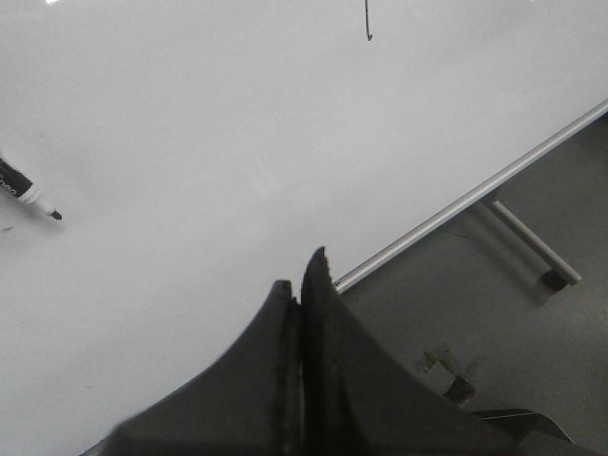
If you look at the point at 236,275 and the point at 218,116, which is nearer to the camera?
the point at 218,116

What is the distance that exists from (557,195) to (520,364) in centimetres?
52.9

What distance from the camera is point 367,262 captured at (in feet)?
1.678

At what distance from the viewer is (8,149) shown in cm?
31.7

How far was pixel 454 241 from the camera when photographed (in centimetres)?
131.0

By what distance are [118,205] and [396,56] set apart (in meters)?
0.282

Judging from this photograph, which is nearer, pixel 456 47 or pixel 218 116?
pixel 218 116

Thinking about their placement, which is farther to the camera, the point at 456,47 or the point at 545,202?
the point at 545,202

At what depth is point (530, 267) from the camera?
1267 mm

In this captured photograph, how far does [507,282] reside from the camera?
1.246 m

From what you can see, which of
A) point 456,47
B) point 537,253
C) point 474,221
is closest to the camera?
point 456,47

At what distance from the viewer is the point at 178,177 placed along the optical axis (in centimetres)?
37.8

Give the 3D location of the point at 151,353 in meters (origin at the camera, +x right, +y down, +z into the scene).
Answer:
(-0.138, 0.132, 0.421)

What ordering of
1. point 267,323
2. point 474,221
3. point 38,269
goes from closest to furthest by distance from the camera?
1. point 267,323
2. point 38,269
3. point 474,221

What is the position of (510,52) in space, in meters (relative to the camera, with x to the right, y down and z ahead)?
(0.222, -0.167, 0.508)

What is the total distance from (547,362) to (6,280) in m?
1.181

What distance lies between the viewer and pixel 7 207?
0.328 m

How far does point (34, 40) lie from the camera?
0.993 ft

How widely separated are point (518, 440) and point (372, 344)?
3.238 feet

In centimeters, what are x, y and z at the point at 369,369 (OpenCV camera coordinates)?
(1.1, 2.7, 7.9)

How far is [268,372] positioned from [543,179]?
152.3 cm

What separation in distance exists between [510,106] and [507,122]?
0.058ft

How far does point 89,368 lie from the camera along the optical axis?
39.7cm
